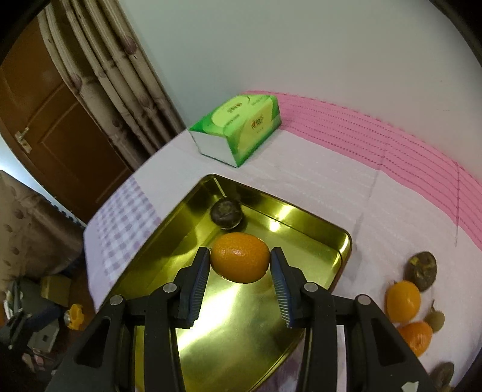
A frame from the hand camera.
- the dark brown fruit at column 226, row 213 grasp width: 3.7 centimeters.
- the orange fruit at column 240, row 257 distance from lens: 10.8 centimeters.
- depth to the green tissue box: 24.6 centimeters.
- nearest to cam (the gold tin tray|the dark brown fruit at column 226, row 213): The gold tin tray.
